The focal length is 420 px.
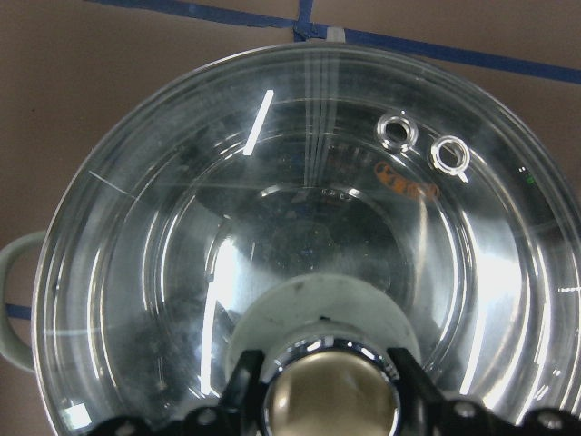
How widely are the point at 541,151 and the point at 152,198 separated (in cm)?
18.1

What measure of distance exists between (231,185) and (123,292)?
3.41 inches

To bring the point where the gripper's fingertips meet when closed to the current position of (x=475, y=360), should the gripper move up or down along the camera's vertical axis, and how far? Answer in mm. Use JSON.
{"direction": "down", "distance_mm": 21}

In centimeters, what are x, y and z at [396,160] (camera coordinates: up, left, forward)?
(3.3, -5.9, 24.2)

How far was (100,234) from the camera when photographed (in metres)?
0.192

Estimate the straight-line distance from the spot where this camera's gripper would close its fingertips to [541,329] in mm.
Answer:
113

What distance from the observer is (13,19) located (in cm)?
29.8

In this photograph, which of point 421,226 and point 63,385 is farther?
point 421,226

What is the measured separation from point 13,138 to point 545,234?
13.58 inches

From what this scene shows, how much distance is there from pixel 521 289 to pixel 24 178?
333 millimetres

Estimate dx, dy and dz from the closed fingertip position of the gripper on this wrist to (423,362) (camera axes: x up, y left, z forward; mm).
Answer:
(-35, -72, 111)

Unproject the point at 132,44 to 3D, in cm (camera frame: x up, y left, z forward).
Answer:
(12.3, 11.4, 30.0)

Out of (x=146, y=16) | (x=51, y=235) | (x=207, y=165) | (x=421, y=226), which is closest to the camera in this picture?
(x=51, y=235)

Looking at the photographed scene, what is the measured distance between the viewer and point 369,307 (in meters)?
0.153

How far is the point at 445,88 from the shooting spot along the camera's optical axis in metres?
0.184

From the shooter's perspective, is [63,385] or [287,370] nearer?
[287,370]

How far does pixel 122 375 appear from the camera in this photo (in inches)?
8.25

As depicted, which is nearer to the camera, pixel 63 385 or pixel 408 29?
pixel 63 385

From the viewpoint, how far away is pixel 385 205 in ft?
0.894

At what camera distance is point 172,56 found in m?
0.300

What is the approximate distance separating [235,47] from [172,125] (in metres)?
0.135

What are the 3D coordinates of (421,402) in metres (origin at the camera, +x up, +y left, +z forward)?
(-0.051, -0.036, 0.117)

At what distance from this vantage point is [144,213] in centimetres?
21.7

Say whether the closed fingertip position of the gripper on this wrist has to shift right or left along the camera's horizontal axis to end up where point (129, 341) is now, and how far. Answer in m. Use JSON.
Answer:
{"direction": "left", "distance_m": 0.097}

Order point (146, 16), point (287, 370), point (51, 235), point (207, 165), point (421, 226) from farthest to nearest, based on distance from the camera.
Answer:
point (146, 16) > point (421, 226) > point (207, 165) > point (51, 235) > point (287, 370)

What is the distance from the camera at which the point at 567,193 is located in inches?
6.95

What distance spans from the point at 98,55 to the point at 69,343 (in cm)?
20.8
